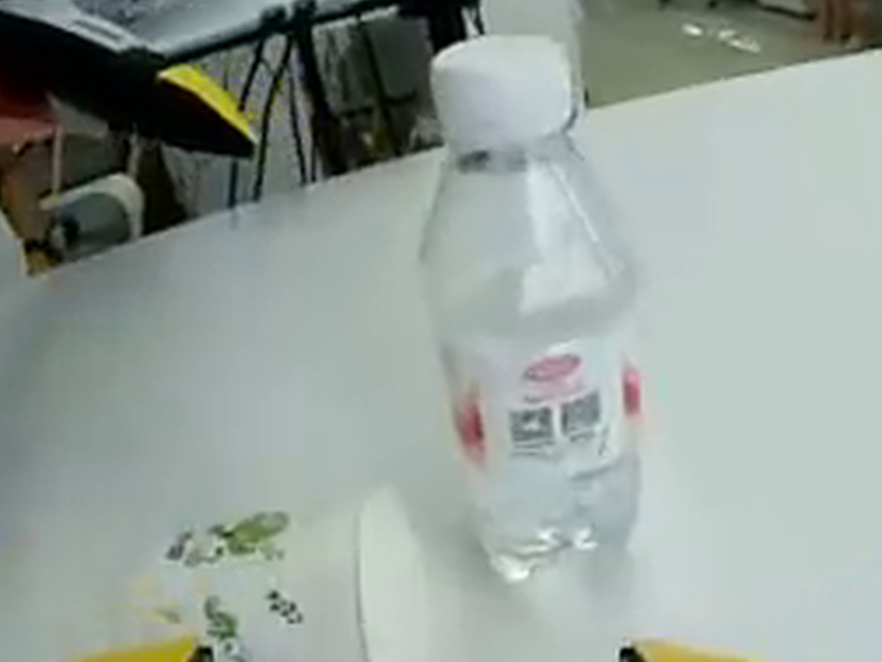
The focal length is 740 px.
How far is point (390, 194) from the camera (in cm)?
53.8
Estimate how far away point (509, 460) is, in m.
0.192
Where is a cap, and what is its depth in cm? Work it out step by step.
Pixel: (505, 82)
Edges: (435, 97), (570, 82)
Apparent size = sqrt((570 - 435)^2 + (97 - 82)^2) = 136 px
Actual size ≈ 3.0 cm
Depth = focal length * actual size / apparent size = 740 * 3.0 / 136 = 16.3 cm
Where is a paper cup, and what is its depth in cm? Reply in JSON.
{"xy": [309, 607], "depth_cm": 18.5}
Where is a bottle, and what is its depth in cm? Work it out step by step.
Pixel: (526, 271)
Edges: (436, 321), (635, 281)
Apparent size = sqrt((635 - 436)^2 + (321 - 281)^2) = 203 px
Actual size ≈ 5.0 cm
Depth = focal length * actual size / apparent size = 740 * 5.0 / 203 = 18.2 cm
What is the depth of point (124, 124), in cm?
25.7
